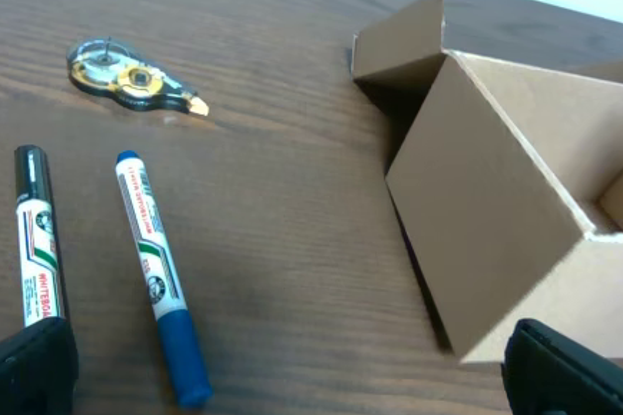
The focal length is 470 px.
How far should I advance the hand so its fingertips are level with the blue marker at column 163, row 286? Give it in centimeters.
9.9 cm
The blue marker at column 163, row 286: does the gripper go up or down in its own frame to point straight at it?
down
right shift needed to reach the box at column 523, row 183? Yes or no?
yes
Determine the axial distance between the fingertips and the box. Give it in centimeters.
10.2 cm
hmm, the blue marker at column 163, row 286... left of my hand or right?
left
